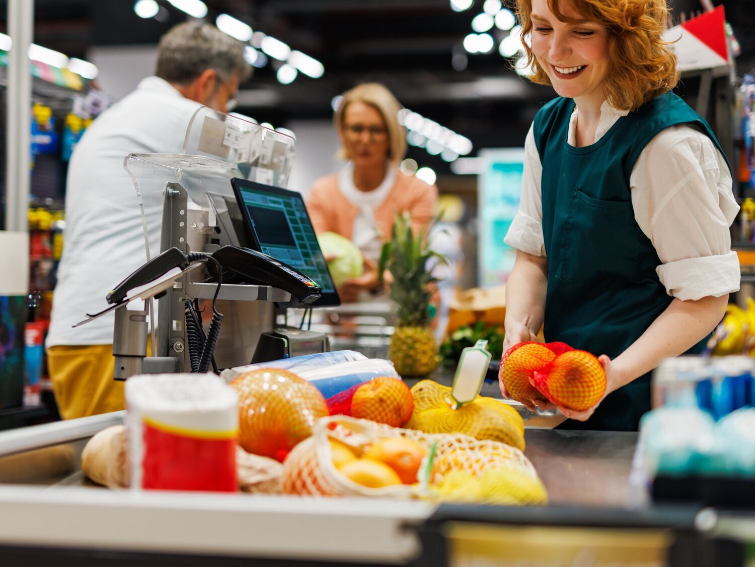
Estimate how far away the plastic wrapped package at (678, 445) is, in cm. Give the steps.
Edges: (641, 439), (712, 439)
True size: about 7.6 cm
Apparent size = 712 - 641 = 71 px
Focal length: about 780 px
Depth = focal length * true size / apparent size = 780 * 7.6 / 71 = 83.5 cm
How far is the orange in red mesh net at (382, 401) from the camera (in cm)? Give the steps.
Edges: (351, 404), (414, 404)
True size: about 10.9 cm
Apparent size = 414 - 351 = 63 px
Depth = focal length * true size / apparent size = 780 * 10.9 / 63 = 135.0 cm
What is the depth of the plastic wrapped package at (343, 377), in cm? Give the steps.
Edges: (298, 375), (399, 377)
True size: about 19.3 cm
Apparent size = sqrt((399 - 298)^2 + (377 - 375)^2) = 101 px
Depth = focal length * true size / apparent size = 780 * 19.3 / 101 = 149.0 cm
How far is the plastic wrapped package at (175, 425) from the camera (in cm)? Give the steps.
Edges: (181, 373), (181, 491)
True size: about 13.7 cm
Apparent size = 491 - 373 = 118 px
Depth = focal length * true size / apparent size = 780 * 13.7 / 118 = 90.6 cm
